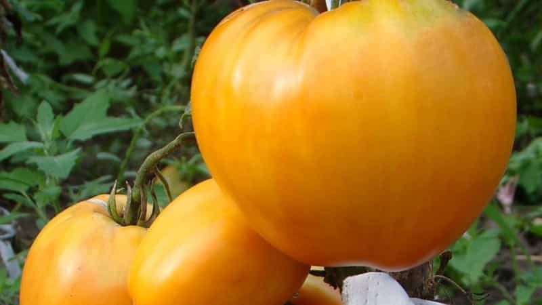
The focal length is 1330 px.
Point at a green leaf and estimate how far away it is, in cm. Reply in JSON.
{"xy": [93, 118], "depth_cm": 73.7}
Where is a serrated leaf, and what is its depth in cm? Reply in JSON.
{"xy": [103, 127], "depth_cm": 72.5}
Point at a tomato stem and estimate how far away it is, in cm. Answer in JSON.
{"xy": [148, 172], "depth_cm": 56.9}
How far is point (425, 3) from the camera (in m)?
0.482
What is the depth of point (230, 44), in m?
0.495
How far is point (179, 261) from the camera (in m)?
0.522
